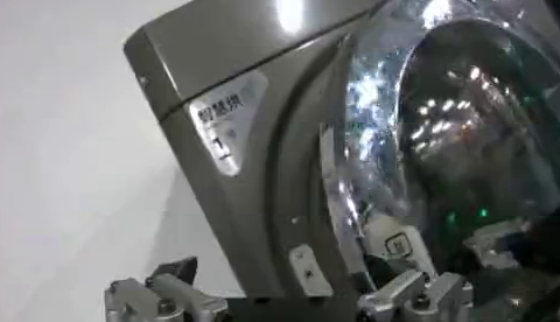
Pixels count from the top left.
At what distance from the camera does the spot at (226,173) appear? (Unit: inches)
21.5 in
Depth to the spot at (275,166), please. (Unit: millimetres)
564 mm
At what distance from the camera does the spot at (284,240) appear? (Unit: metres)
0.556 m
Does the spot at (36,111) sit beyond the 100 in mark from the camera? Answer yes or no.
no
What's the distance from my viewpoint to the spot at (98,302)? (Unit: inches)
46.5 in
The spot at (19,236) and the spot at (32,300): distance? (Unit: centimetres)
20.6 cm
